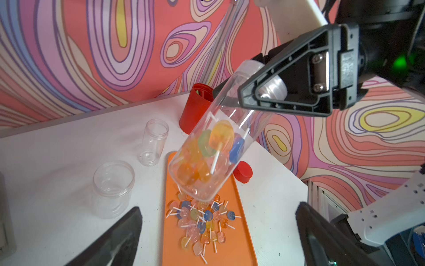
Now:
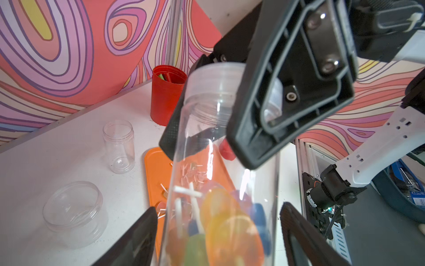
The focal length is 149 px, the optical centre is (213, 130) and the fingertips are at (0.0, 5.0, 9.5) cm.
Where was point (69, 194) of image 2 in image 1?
[112, 169]
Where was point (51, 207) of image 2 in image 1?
[99, 173]
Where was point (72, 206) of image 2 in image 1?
[112, 179]
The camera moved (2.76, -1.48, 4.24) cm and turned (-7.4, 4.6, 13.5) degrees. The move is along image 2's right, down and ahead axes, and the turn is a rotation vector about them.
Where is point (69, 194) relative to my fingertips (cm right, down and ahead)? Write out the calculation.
Match in image 1: (112, 169)
Lens distortion: small
Corrected for the turn = (112, 169) rotated by (7.4, -4.6, -13.5) degrees = (108, 175)
Parallax in x = 108 − 69 = 39 px
Pixels from centre = 108 − 213 = -105 px
Depth = (focal length × move right − pixels from centre × move ahead) ÷ parallax = (149 × 2.76 − (-105) × 4.24) ÷ 39 = (411.24 − (-445.2)) ÷ 39 = 856.44 ÷ 39 = 22.0 cm
Right of the camera ≈ -21.3 cm
Down from the camera ≈ 8.8 cm
Offset = (right, down, depth) − fingertips = (-21.3, 8.8, 22.0) − (0.0, 5.0, 9.5) = (-21.3, 3.8, 12.5) cm
If I closed now, would that point be between the fingertips? no
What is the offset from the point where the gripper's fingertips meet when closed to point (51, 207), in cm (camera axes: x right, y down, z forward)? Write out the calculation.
Match in image 1: (99, 173)
Lens distortion: small
Corrected for the turn = (99, 173) rotated by (7.4, -4.6, -13.5) degrees = (96, 182)
Parallax in x = 96 − 51 = 45 px
Pixels from centre = 96 − 213 = -117 px
Depth = (focal length × move right − pixels from centre × move ahead) ÷ parallax = (149 × 2.76 − (-117) × 4.24) ÷ 45 = (411.24 − (-496.08)) ÷ 45 = 907.32 ÷ 45 = 20.2 cm
Right of the camera ≈ -22.0 cm
Down from the camera ≈ 9.8 cm
Offset = (right, down, depth) − fingertips = (-22.0, 9.8, 20.2) − (0.0, 5.0, 9.5) = (-22.0, 4.8, 10.7) cm
If I closed now, would that point be between the fingertips? no
